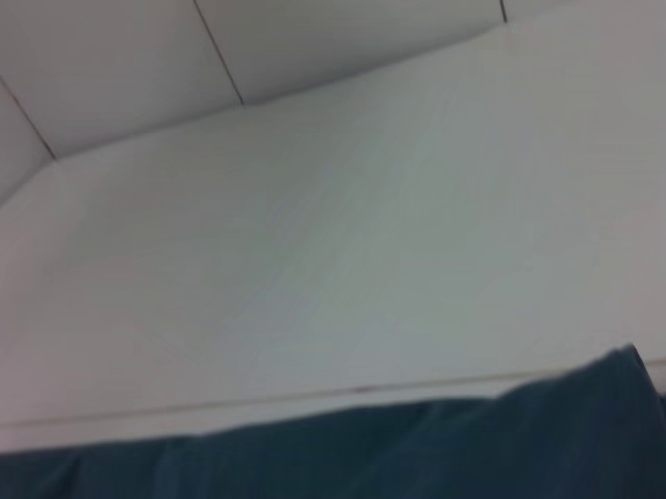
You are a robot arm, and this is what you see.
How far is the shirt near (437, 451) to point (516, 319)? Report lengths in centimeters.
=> Roughly 10.0 centimeters.
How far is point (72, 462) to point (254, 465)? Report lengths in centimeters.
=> Roughly 14.9 centimeters.
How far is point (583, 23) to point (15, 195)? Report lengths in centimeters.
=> Roughly 87.8 centimeters.
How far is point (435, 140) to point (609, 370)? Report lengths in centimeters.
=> Roughly 34.3 centimeters.
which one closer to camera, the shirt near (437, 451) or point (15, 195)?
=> Going with the shirt near (437, 451).
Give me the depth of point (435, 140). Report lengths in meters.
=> I'd estimate 0.617 meters.
